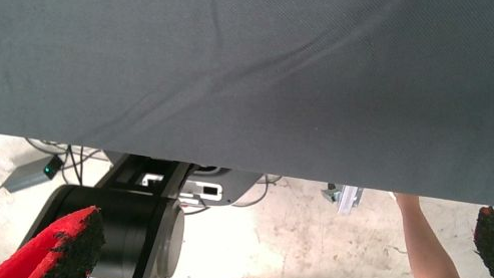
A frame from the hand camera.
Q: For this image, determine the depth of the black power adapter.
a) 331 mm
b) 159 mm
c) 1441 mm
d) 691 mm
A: c)
